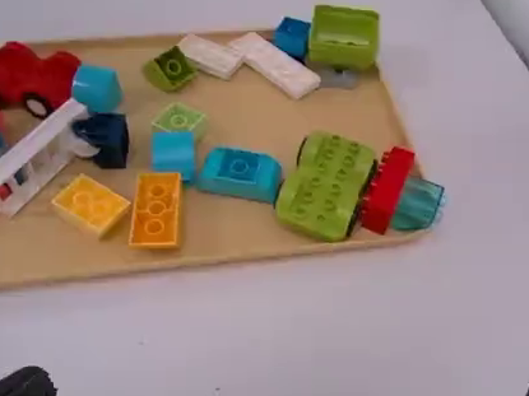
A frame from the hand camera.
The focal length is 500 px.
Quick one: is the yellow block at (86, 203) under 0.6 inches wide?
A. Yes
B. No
B
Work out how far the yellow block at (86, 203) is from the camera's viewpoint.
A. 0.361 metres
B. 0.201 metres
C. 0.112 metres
A
